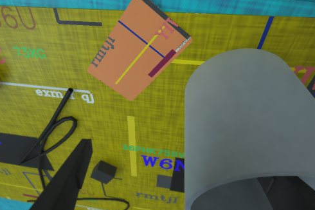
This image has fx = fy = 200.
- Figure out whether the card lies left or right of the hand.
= left
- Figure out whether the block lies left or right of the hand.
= left
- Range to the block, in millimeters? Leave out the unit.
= 275
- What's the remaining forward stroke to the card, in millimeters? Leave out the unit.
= 67
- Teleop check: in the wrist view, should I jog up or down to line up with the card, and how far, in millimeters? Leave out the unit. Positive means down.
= -47
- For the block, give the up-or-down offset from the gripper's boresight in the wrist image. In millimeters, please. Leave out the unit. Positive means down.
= +132
